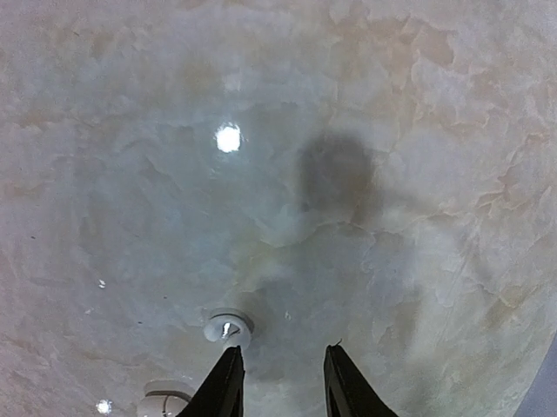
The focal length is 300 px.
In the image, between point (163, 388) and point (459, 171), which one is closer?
point (459, 171)

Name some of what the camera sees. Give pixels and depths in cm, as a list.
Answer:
- white earbud (228, 327): 16.8 cm

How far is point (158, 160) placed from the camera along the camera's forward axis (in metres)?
0.15

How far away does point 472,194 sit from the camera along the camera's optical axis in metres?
0.16

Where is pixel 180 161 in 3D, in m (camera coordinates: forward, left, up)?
(0.153, 0.054, 0.025)

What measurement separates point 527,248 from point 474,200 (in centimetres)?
7.1

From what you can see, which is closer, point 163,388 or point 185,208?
point 185,208

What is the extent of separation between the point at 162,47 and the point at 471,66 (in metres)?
0.19

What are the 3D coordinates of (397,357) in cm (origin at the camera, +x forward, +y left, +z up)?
(17.5, -8.1, -10.3)

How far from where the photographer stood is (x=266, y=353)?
173mm

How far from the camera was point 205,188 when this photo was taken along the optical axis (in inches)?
6.14

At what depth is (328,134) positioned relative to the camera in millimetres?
152

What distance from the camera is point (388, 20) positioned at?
0.461 ft

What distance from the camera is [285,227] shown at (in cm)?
16.0

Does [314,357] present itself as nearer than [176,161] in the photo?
No

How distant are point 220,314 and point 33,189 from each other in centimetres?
15.4

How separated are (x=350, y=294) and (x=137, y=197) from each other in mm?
136

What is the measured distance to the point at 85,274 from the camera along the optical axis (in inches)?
6.46
